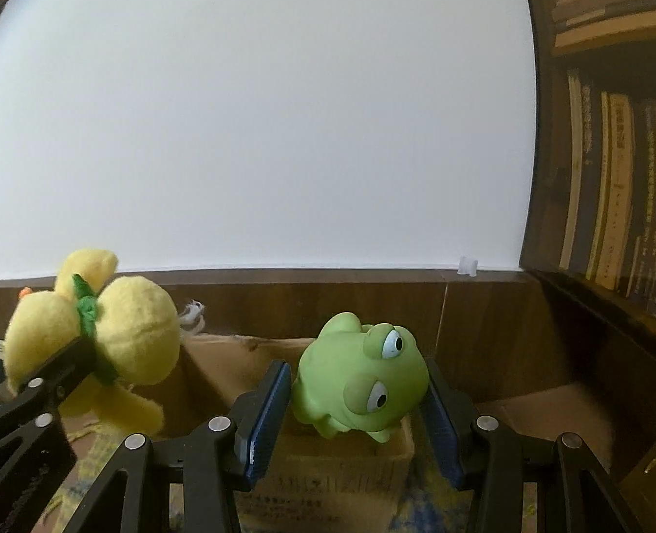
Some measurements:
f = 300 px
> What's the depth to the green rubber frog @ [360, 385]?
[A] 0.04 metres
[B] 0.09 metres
B
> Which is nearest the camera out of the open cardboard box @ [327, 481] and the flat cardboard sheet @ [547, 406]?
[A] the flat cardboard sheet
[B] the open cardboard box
B
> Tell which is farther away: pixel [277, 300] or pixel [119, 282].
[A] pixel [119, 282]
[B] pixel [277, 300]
B
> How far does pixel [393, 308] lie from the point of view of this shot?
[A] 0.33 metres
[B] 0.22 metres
A
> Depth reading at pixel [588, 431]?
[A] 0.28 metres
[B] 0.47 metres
A
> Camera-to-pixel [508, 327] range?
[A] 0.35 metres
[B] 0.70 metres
A
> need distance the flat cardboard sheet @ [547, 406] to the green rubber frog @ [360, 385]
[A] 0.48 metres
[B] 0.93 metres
A
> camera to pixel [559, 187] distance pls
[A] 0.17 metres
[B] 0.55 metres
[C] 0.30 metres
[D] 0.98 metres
C
